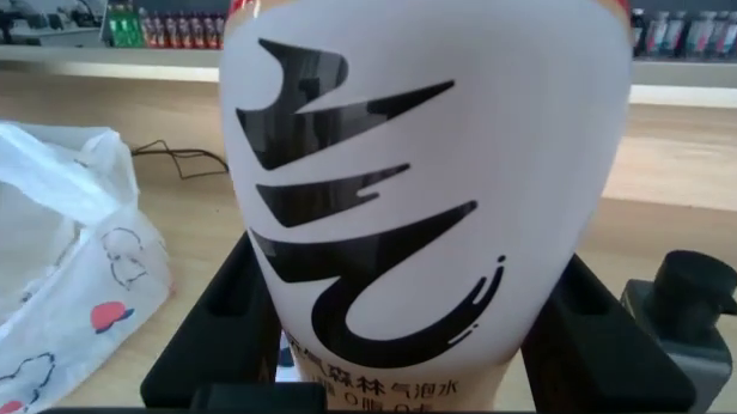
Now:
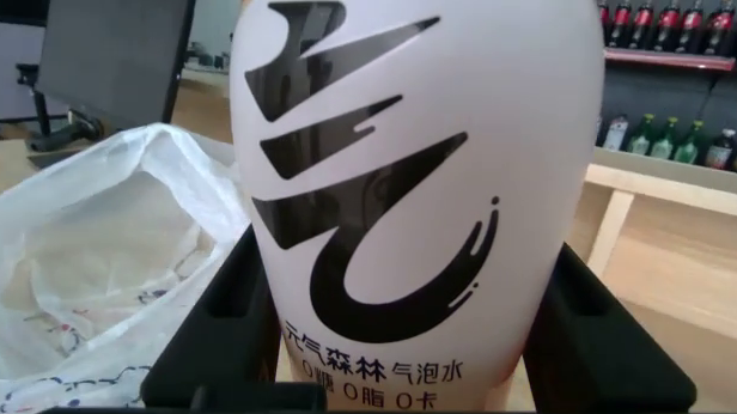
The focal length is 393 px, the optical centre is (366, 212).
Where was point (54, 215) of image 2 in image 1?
out of view
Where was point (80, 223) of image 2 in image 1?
out of view
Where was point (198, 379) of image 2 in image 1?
on the gripper
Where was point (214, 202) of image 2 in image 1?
[72, 190]
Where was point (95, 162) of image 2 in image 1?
out of view
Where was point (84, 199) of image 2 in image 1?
out of view
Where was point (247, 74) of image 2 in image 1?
moved
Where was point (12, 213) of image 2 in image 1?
out of view
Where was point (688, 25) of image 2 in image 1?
out of view
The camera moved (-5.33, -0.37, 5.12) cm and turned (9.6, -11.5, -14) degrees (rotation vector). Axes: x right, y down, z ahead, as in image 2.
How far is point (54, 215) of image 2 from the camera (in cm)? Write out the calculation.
In image 1: out of view, so can't triangulate
Estimated depth ~ 39.3 cm
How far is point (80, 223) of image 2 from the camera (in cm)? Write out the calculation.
In image 1: out of view, so can't triangulate
Estimated depth ~ 41.7 cm
